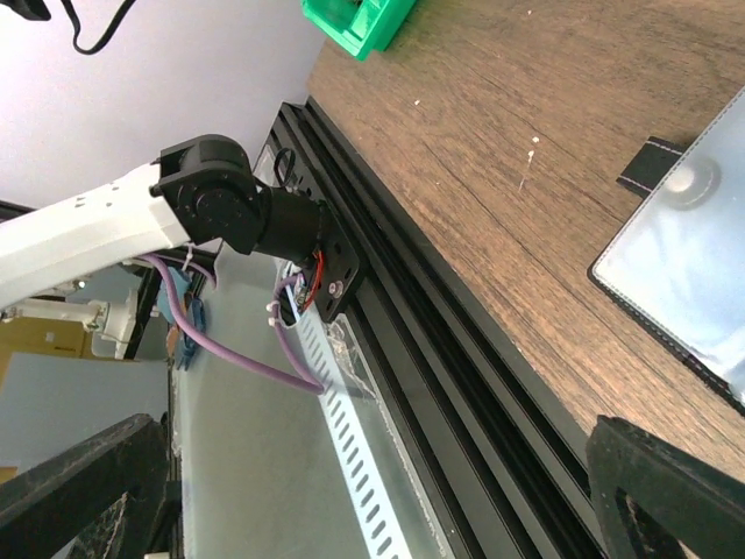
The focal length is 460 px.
Input: distance from camera to the green bin near [363, 26]? Answer in centimeters. Tell me briefly.
Output: 39.2 cm or so.
Input: In the image seen by the wrist camera, must the arm shift upward or downward to aim at the green bin near [363, 26]? Answer in a sentence.
Output: It's up.
Input: What lateral offset do the fingertips have to make up to be aligned with the green bin near [363, 26]? Answer in centimeters. Tell me briefly.
Output: Close to 1.2 cm left.
